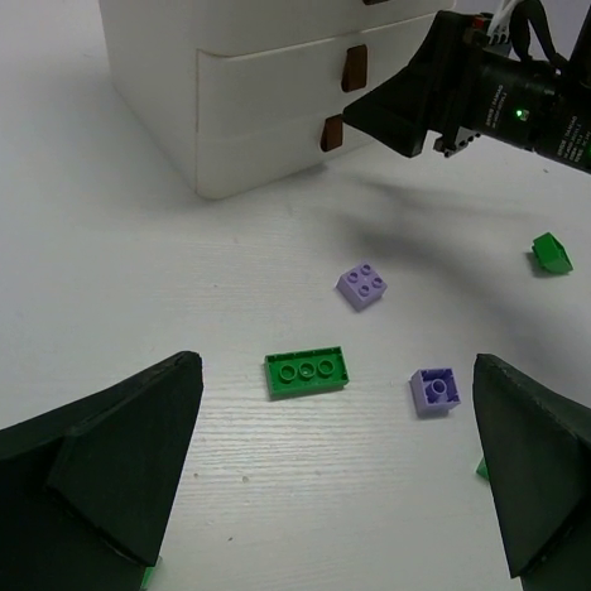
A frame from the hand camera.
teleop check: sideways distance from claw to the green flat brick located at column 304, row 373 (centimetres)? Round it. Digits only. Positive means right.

-3

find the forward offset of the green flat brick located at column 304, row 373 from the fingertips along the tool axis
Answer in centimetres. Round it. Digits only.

13

